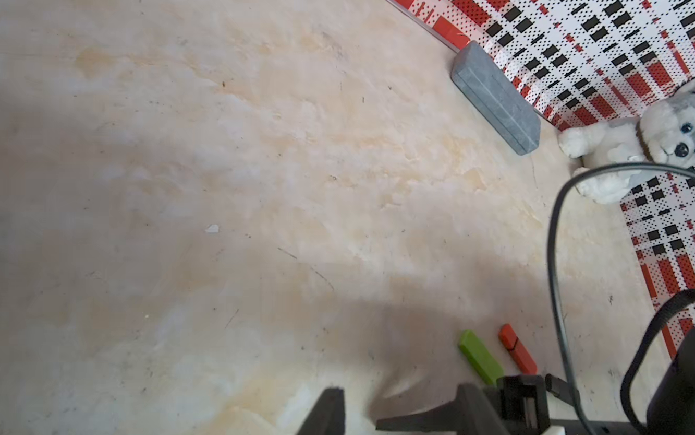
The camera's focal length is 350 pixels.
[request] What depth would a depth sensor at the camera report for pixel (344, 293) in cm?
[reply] 26.5 cm
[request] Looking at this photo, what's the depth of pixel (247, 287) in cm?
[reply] 23.1 cm
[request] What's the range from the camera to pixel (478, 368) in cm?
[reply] 30.5 cm
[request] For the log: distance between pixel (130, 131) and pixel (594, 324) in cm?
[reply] 56.1 cm
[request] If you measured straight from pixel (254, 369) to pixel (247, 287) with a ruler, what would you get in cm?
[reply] 4.5 cm
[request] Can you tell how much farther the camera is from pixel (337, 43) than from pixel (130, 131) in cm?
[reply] 12.5 cm
